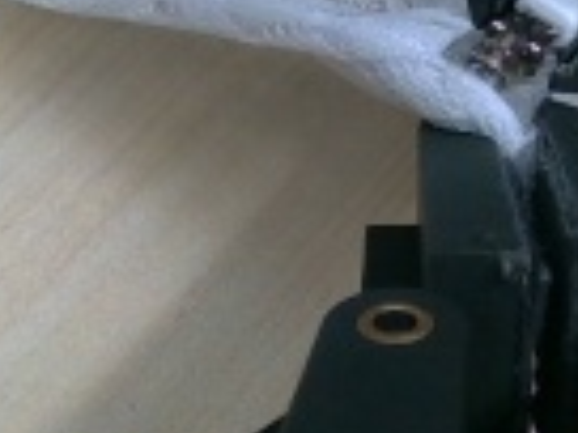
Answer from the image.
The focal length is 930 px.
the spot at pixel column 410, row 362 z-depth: 2.6 in
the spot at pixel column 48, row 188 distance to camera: 5.6 in
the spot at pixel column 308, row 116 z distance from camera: 5.7 in
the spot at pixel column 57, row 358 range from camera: 5.3 in
